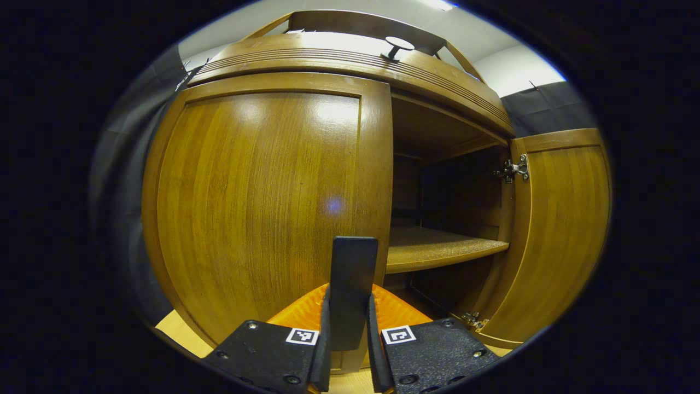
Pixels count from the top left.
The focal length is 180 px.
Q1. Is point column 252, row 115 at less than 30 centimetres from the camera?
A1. yep

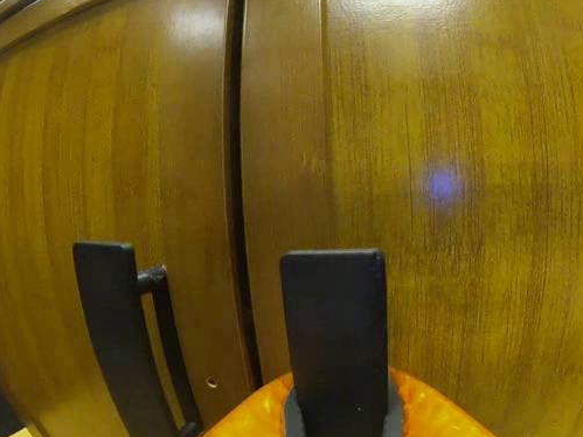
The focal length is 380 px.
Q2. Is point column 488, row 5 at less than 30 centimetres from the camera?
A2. yep

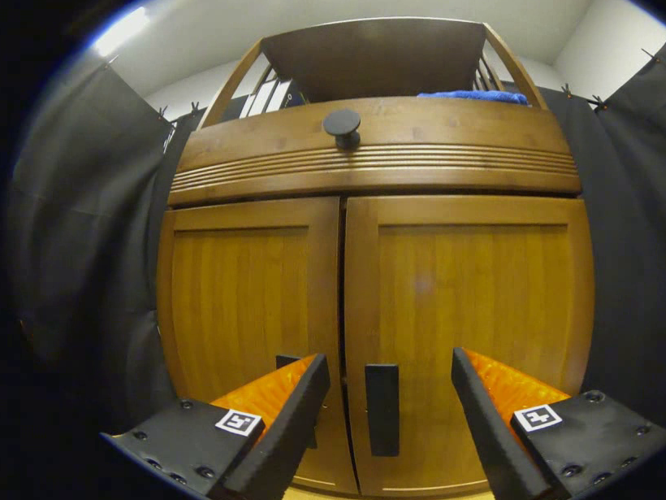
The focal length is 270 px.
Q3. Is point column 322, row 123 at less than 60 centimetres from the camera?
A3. yep

